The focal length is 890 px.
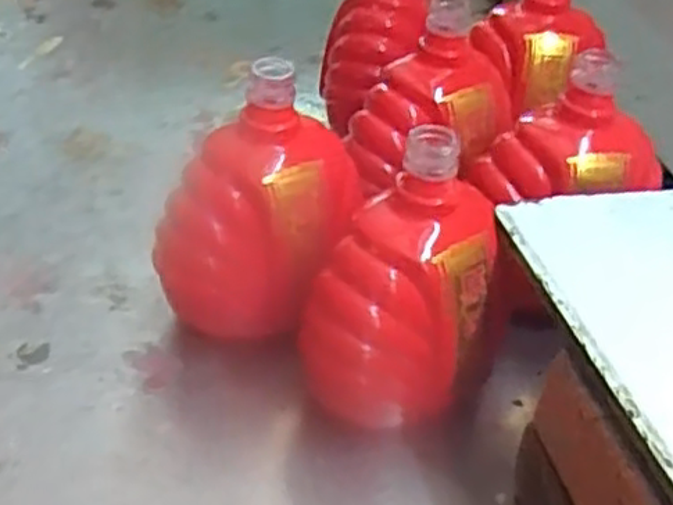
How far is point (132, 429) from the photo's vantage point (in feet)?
1.607

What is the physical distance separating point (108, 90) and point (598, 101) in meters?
0.429

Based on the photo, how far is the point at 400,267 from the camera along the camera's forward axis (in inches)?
17.60

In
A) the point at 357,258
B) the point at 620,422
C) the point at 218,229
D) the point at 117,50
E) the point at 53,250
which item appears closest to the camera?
the point at 620,422

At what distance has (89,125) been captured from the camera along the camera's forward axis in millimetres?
723

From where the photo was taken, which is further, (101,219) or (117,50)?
(117,50)

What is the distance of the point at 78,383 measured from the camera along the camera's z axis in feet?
1.685

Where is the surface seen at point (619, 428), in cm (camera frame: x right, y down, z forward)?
(11.5, 7.1, 36.6)

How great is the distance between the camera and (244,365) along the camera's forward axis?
0.527 metres

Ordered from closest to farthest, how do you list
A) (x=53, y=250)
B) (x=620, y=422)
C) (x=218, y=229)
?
(x=620, y=422) < (x=218, y=229) < (x=53, y=250)

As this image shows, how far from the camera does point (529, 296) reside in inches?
22.97

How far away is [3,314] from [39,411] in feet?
0.278

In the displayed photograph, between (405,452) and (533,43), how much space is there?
0.323 metres

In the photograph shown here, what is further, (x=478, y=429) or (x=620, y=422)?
(x=478, y=429)

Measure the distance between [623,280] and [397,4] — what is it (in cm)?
32.1

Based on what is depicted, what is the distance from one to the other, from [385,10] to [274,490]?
37.3 centimetres

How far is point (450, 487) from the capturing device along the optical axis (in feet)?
1.568

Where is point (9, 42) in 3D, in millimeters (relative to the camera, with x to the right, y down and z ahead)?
(-306, -196, 828)

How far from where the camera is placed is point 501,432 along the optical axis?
520 millimetres

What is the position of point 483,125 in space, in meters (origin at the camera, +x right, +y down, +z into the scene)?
(0.095, -0.082, 0.580)

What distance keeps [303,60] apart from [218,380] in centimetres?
42.6

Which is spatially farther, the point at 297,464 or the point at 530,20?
the point at 530,20

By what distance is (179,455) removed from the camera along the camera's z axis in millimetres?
479
